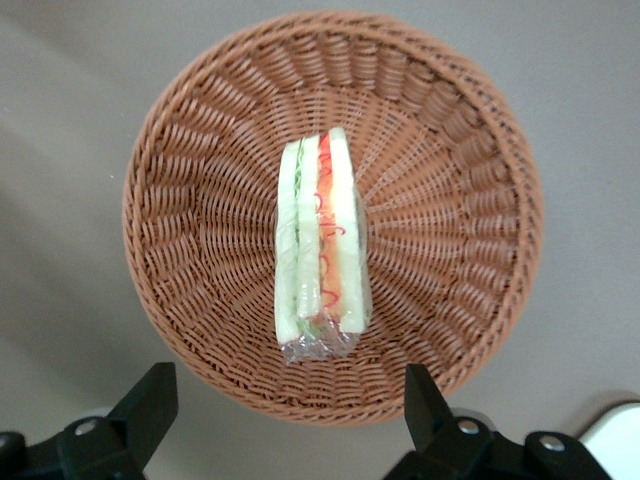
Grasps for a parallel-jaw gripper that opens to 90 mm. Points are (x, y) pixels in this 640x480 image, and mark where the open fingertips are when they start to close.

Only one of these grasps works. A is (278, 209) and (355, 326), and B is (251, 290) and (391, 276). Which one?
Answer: B

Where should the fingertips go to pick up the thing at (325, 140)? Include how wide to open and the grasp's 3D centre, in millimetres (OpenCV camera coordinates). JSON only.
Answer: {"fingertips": [[250, 280], [389, 257]], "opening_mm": 84, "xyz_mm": [-3, 14, 228]}

